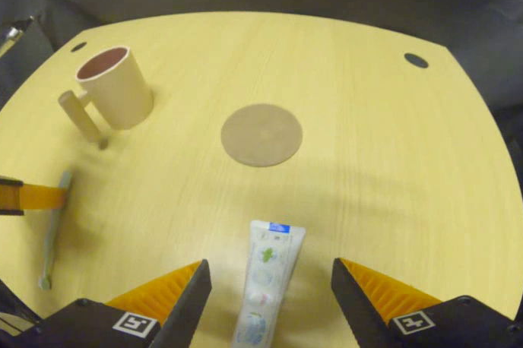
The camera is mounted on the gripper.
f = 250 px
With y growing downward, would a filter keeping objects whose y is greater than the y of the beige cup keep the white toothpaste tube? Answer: Yes.
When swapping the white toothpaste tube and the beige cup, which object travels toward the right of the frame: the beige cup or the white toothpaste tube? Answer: The beige cup.
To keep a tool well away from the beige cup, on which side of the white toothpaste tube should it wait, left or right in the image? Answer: Right.
